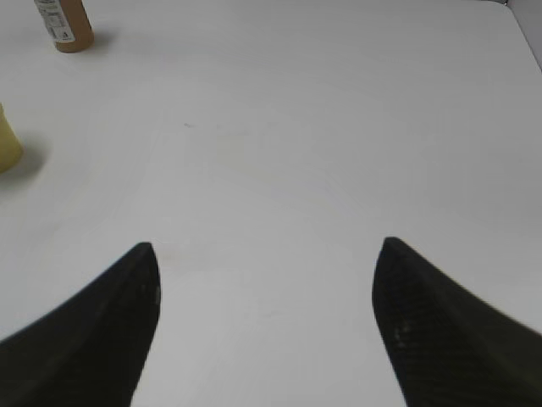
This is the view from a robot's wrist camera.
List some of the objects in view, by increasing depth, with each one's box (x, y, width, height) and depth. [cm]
yellow cup: [0, 103, 23, 70], 41.2 cm
brown bottle: [35, 0, 59, 53], 50.2 cm

